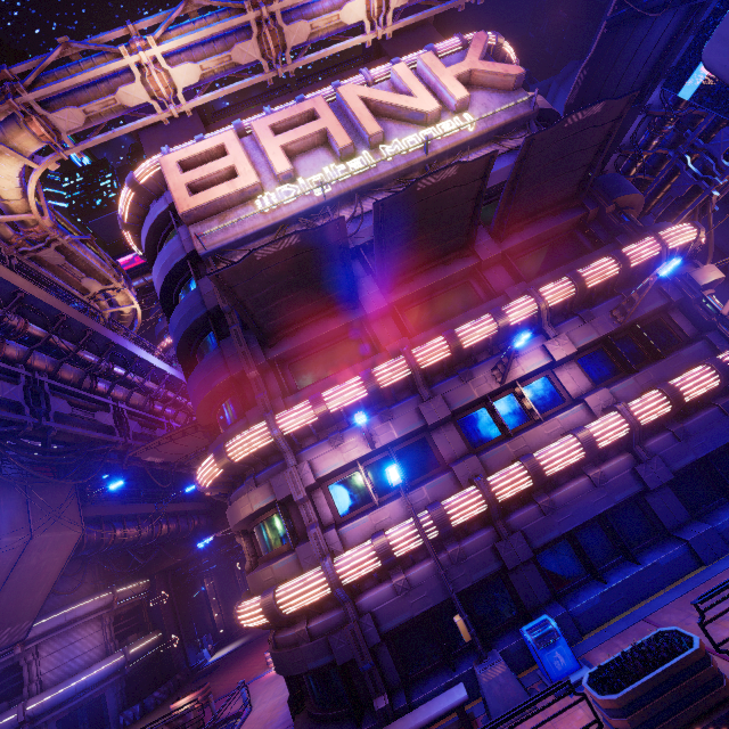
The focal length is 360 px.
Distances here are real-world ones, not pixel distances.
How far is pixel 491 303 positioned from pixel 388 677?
40.5 ft

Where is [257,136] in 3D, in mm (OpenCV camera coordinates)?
(-4426, -9491, 15148)

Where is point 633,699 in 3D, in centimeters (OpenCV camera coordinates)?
(470, 585, 636)

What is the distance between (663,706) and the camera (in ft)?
20.7

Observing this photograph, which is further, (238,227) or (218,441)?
(238,227)

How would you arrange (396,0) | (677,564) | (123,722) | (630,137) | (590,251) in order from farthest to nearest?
(123,722)
(630,137)
(396,0)
(590,251)
(677,564)

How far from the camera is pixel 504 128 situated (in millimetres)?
15633

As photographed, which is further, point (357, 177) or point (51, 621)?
point (51, 621)

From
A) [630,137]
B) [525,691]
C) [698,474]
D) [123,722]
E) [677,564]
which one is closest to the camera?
[525,691]

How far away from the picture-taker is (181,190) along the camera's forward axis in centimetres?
1435

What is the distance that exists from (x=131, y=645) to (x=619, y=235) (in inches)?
1700

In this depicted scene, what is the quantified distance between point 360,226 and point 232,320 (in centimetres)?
629

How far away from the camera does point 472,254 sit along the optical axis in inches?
566

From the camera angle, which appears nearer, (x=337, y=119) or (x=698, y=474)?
(x=698, y=474)

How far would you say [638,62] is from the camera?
47.3 feet

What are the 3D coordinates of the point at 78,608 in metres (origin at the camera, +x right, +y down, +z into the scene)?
(-21.64, 18.45, 27.53)

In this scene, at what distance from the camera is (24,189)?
16703mm

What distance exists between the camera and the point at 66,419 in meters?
16.7

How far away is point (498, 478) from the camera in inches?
424

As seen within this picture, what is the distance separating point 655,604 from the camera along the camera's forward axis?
32.1ft

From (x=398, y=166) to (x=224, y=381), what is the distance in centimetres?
1100

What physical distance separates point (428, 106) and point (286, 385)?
1280cm

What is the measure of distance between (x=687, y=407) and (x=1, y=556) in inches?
1027
